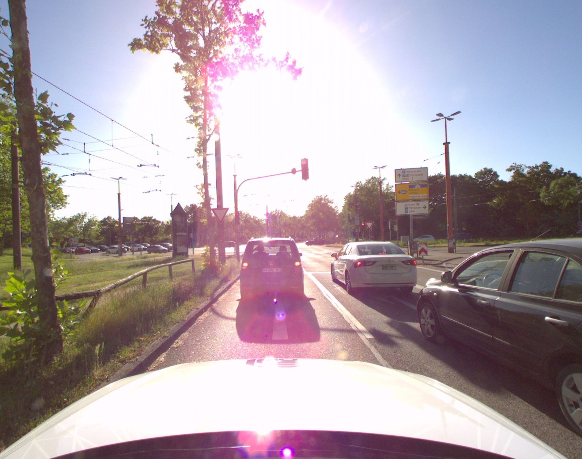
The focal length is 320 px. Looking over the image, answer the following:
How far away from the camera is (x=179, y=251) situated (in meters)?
29.4

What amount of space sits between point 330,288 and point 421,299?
4990mm

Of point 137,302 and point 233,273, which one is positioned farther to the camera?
point 233,273

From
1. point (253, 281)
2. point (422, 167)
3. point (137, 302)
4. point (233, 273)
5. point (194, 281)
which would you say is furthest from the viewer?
point (422, 167)

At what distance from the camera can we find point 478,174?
7087cm

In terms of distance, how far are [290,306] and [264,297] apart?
131cm

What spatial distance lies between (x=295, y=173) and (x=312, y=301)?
10.6 m

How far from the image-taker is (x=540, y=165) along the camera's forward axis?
221 ft

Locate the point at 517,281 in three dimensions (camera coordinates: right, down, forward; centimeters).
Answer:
(241, 56, 358)

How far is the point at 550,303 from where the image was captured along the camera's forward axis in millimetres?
2929

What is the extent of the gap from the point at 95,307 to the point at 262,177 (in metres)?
14.1

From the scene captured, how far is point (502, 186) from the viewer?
217 feet

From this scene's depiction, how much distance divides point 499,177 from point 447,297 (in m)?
75.8

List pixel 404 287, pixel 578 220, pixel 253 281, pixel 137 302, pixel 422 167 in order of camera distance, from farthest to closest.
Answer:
1. pixel 578 220
2. pixel 422 167
3. pixel 404 287
4. pixel 253 281
5. pixel 137 302

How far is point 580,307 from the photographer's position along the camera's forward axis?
2657mm

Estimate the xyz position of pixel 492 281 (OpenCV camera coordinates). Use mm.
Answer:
(2240, 581, 3729)

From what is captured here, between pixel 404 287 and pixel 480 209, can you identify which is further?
pixel 480 209

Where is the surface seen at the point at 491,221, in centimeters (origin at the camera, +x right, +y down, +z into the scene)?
(4022, -147, 6760)

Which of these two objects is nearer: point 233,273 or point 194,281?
point 194,281

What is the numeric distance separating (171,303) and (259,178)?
1215cm

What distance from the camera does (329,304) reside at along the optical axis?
7.51 m

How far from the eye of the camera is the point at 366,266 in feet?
27.6

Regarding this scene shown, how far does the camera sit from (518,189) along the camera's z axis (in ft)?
215
